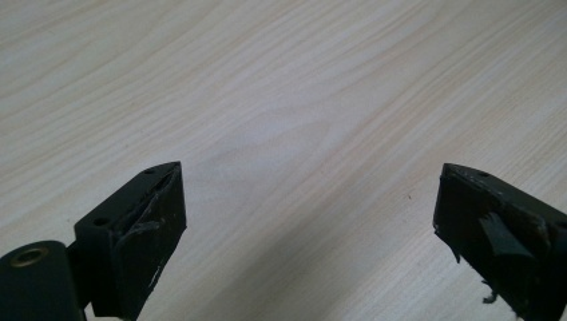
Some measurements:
> Compute the depth of the surface at <153, 59> in camera coordinates.
A) 0.323 m B) 0.186 m
B)
> What distance is the surface at <131, 171> from the camera at?
A) 0.161 m B) 0.321 m C) 0.080 m D) 0.643 m
A)
> Please compute the straight-line distance between the surface at <502, 159> and the surface at <131, 171>.
A) 0.852 m B) 0.425 m C) 0.212 m D) 1.710 m
C)
> What depth would a depth sensor at the camera report for the surface at <185, 84>?
A) 0.752 m B) 0.368 m C) 0.180 m
C)
